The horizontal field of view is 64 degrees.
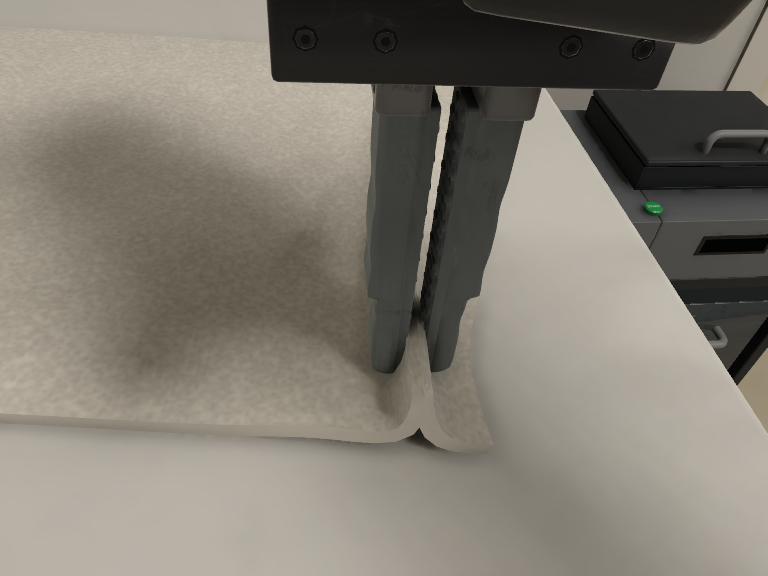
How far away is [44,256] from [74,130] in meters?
0.101

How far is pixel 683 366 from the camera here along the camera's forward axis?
23.9 cm

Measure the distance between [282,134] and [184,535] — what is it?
0.219 metres

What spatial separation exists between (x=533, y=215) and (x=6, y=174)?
255 millimetres

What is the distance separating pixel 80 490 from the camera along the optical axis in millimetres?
187

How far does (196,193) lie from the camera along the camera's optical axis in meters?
0.290

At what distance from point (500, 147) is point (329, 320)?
0.112 meters

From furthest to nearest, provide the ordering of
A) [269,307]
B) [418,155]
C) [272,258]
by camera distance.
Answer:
1. [272,258]
2. [269,307]
3. [418,155]

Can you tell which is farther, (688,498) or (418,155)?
(688,498)

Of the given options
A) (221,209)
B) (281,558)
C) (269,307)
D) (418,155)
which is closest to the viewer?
(418,155)

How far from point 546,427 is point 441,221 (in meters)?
0.092

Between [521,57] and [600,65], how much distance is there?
1.7 cm

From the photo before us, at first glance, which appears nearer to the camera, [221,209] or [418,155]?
[418,155]

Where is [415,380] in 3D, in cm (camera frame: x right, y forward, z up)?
(0.9, 18.3, -2.8)

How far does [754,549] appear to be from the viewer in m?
0.188

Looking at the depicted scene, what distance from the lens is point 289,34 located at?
0.374ft

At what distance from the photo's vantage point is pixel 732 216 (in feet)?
2.452

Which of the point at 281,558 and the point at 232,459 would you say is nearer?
the point at 281,558

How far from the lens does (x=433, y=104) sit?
14.0cm

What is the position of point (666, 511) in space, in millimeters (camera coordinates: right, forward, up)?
(91, 195, -72)

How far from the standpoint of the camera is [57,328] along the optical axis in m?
0.223

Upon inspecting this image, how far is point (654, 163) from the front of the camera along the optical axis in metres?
0.742

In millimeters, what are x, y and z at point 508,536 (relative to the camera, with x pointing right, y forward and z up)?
(38, 186, -76)
